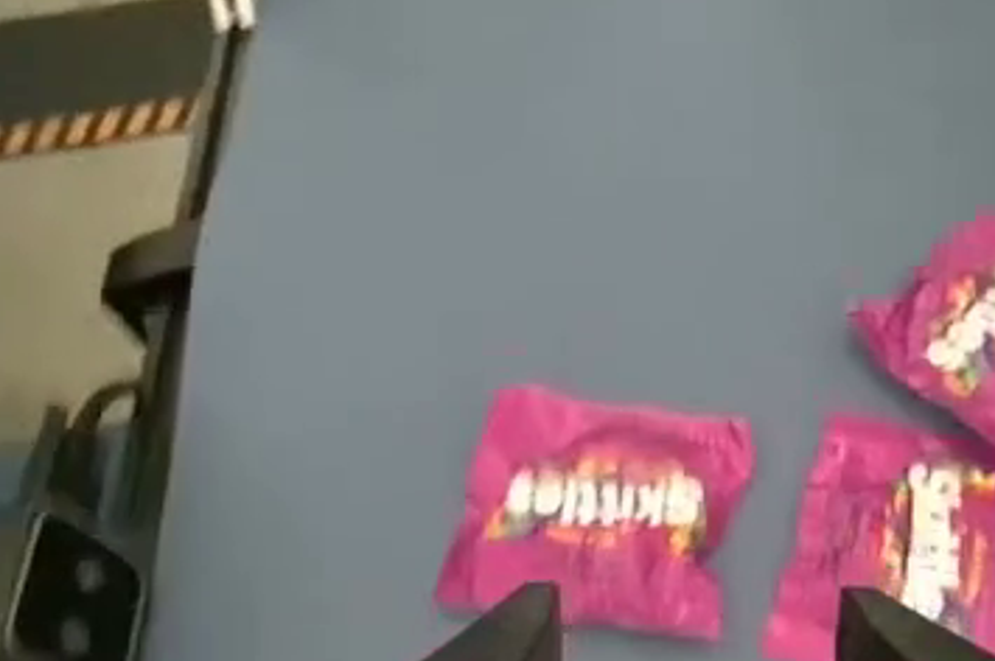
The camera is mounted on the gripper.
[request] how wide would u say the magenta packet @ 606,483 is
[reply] 7.5 centimeters.
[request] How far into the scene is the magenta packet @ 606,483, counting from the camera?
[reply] 26.4 centimeters.
